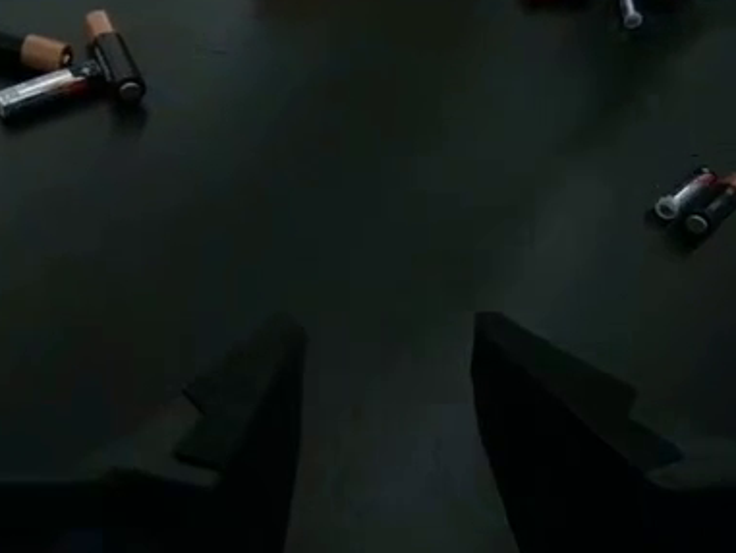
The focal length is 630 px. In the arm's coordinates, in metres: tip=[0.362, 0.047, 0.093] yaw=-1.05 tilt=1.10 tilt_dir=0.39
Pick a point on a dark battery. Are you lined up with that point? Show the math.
Dark battery: at (111, 51)
Where the gripper would land if it went straight down: (283, 511)
Error right in the picture: about -0.085 m
Error up in the picture: about 0.173 m
Picture right, in the arm's axes = (cos(yaw), sin(yaw)) = (cos(-1.05), sin(-1.05)) = (0.498, -0.867)
Picture up, in the arm's axes = (-sin(yaw), cos(yaw)) = (0.867, 0.498)
Move = error right * picture right + error up * picture up = -0.085 * (0.498, -0.867) + 0.173 * (0.867, 0.498) = (0.108, 0.160) m
Goal = tip + move = (0.362, 0.047) + (0.108, 0.160) = (0.470, 0.207) m
Length of the move = sqrt(0.108^2 + 0.160^2) = 0.193 m
Lined up (within 0.02 m)? 0.193 >= 0.02, so no
